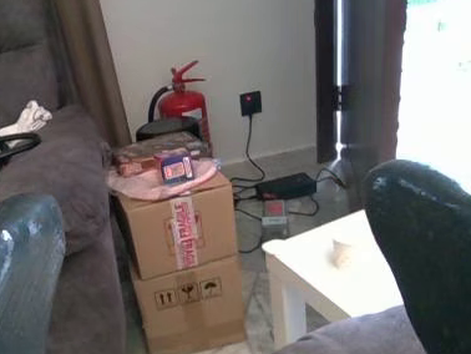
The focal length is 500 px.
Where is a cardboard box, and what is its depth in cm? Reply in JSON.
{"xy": [193, 312], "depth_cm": 115.1}
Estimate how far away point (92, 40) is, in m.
1.478
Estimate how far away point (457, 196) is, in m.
0.076
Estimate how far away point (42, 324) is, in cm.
8.3
